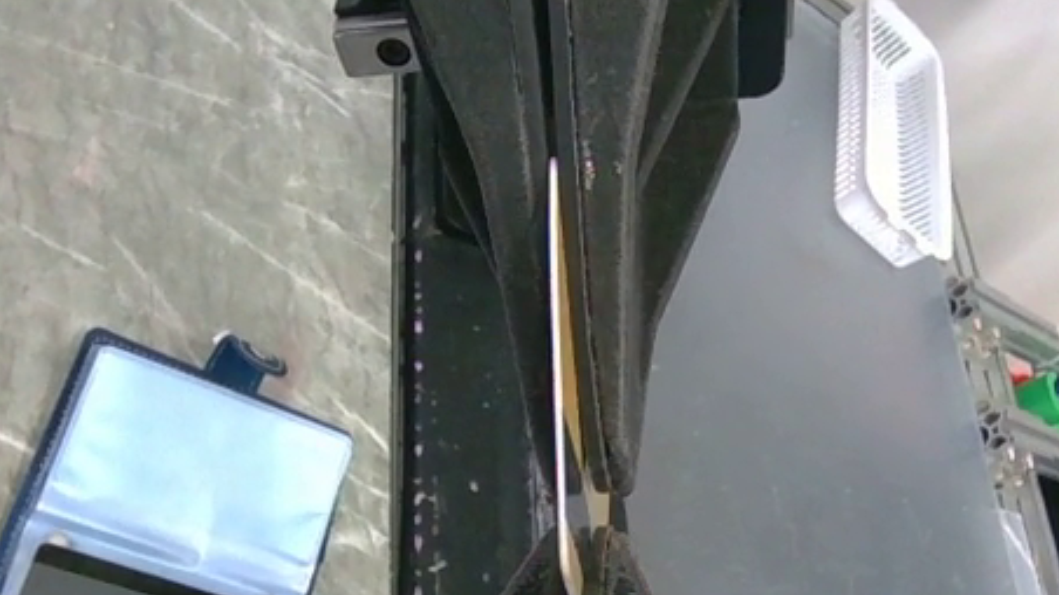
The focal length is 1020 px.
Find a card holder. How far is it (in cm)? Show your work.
Position in the image: (183, 481)
Opposite edges: (13, 504), (312, 582)
Apparent size = √((312 − 13)² + (582 − 504)²) = 309 px
Real size ≈ 10.0 cm
Depth = focal length × real size / apparent size = 1020 × 10.0 / 309 = 33.0 cm
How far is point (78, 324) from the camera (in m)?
0.362
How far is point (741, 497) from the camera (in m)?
0.570
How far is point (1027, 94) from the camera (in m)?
1.292
